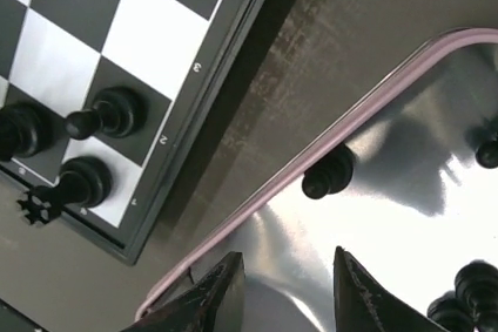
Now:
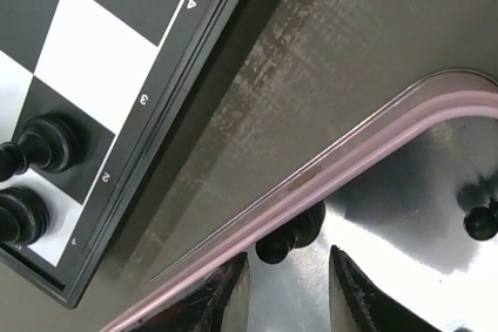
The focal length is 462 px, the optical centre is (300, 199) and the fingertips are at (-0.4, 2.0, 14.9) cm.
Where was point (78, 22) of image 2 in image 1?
[141, 6]
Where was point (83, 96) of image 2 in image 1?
[144, 69]
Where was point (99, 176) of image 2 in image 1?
[157, 139]
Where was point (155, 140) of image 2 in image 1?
[206, 103]
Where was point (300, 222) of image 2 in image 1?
[335, 166]
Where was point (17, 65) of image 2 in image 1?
[86, 47]
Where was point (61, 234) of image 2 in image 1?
[122, 196]
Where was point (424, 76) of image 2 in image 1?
[433, 36]
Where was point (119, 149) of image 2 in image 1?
[175, 113]
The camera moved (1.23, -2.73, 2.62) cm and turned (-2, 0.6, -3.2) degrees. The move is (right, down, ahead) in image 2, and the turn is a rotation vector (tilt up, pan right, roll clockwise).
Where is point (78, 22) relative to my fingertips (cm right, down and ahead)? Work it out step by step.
Match in image 1: (141, 6)
Lens distortion: small
With the camera's turn undone = (141, 6) rotated by (2, -0.6, 3.2) degrees = (145, -23)
Shift in x = 145 - 78 = 67 px
Pixels from centre = 145 - 300 = -155 px
Depth = (focal length * move right - pixels from centre * move ahead) / shift = (462 * 1.23 - (-155) * 2.62) / 67 = (568.26 - (-406.1)) / 67 = 974.36 / 67 = 14.5 cm
Right of the camera = (x - centre x) * depth / focal length = (78 - 300) * 14.5 / 462 = -7.0 cm
Down from the camera = (y - centre y) * depth / focal length = (22 - 199) * 14.5 / 462 = -5.6 cm
From the fingertips = (right, down, depth) - fingertips = (-7.0, -5.6, 14.5) - (-0.4, 2.0, 14.9) = (-6.6, -7.6, -0.4) cm
If I closed now, would that point be between the fingertips? no
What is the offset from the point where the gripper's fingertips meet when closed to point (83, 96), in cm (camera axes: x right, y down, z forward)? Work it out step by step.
Match in image 1: (144, 69)
Lens distortion: small
With the camera's turn undone = (144, 69) rotated by (2, -0.6, 3.2) degrees = (145, 42)
Shift in x = 145 - 83 = 62 px
Pixels from centre = 145 - 300 = -155 px
Depth = (focal length * move right - pixels from centre * move ahead) / shift = (462 * 1.23 - (-155) * 2.62) / 62 = (568.26 - (-406.1)) / 62 = 974.36 / 62 = 15.7 cm
Right of the camera = (x - centre x) * depth / focal length = (83 - 300) * 15.7 / 462 = -7.4 cm
Down from the camera = (y - centre y) * depth / focal length = (96 - 199) * 15.7 / 462 = -3.5 cm
From the fingertips = (right, down, depth) - fingertips = (-7.4, -3.5, 15.7) - (-0.4, 2.0, 14.9) = (-7.0, -5.5, 0.8) cm
If I closed now, would that point be between the fingertips? no
